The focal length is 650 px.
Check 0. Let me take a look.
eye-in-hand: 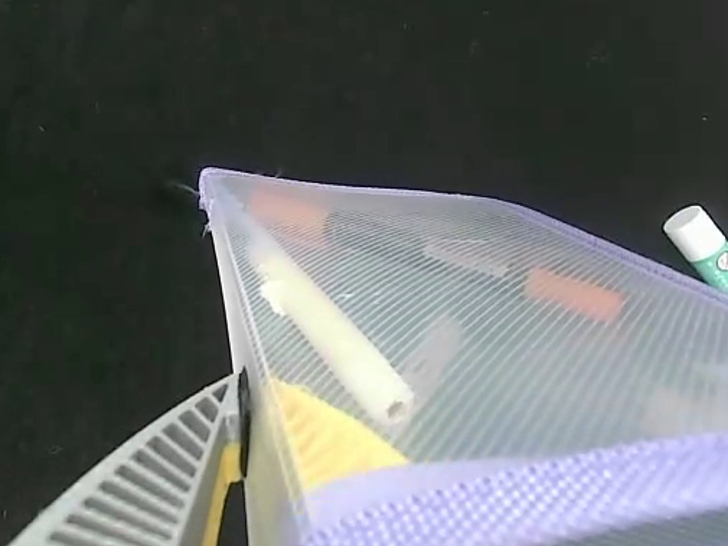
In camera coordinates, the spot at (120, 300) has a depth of 312 mm.
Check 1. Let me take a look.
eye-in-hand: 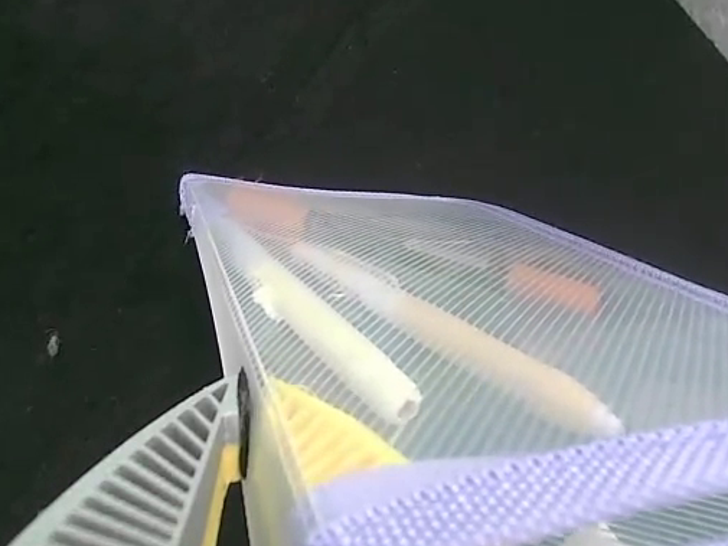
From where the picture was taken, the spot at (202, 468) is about 105 mm away.
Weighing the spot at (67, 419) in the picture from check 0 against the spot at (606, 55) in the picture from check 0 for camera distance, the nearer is the spot at (67, 419) in the picture from check 0.
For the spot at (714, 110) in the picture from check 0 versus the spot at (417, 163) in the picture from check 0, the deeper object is the spot at (714, 110) in the picture from check 0.
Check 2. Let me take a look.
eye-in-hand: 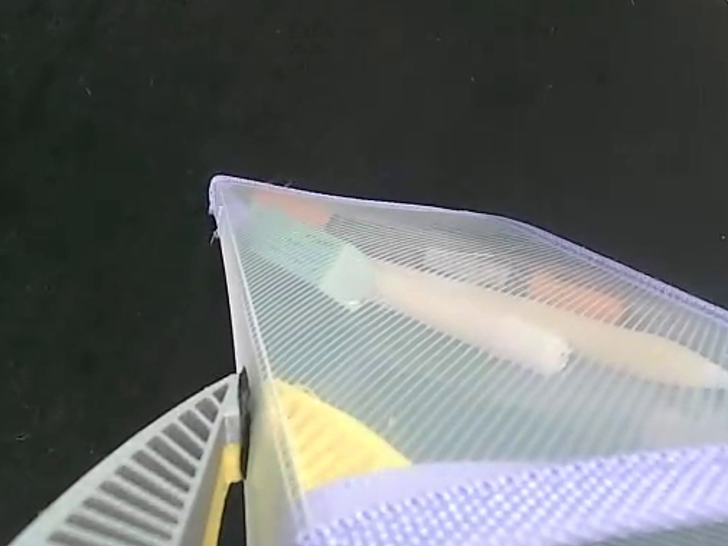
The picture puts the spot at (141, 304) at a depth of 280 mm.
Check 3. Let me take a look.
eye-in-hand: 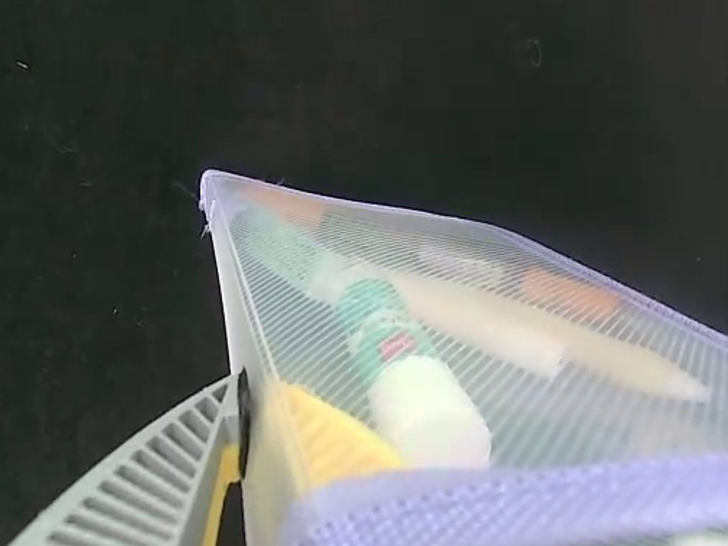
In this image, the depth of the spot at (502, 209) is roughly 355 mm.
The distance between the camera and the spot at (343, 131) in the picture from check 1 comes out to 343 mm.
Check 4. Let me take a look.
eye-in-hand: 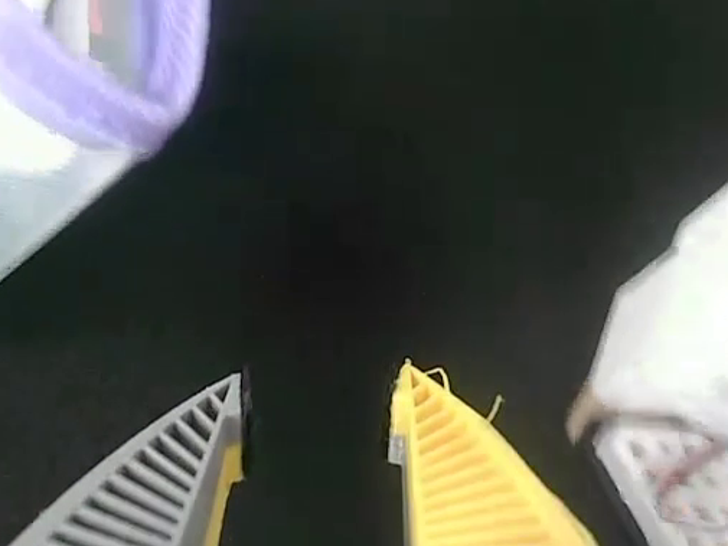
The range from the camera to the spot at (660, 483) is 245 mm.
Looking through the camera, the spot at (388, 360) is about 287 mm away.
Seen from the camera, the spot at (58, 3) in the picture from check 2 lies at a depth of 279 mm.
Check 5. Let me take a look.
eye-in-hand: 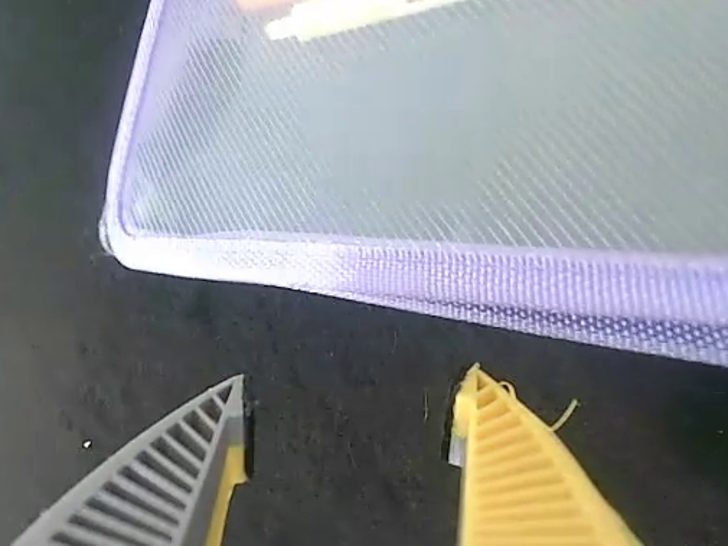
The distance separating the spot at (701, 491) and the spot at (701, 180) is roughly 81 mm.
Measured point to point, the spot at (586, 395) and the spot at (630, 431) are 15 mm apart.
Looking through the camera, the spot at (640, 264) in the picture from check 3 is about 378 mm away.
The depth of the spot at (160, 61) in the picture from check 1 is 318 mm.
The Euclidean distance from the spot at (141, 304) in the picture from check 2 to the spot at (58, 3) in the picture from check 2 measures 134 mm.
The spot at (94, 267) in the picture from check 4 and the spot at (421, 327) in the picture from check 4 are 167 mm apart.
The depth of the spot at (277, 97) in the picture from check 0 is 355 mm.
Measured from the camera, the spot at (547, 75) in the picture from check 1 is 391 mm away.
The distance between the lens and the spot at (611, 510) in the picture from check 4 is 254 mm.
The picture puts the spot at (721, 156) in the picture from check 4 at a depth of 319 mm.
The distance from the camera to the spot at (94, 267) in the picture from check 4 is 323 mm.
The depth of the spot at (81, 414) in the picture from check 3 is 281 mm.
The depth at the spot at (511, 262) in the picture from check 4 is 304 mm.
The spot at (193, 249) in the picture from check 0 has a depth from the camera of 324 mm.
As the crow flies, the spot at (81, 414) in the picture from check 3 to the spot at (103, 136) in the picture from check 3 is 126 mm.
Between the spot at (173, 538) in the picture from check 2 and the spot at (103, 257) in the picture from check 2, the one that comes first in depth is the spot at (173, 538) in the picture from check 2.
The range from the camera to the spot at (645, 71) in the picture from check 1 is 415 mm.
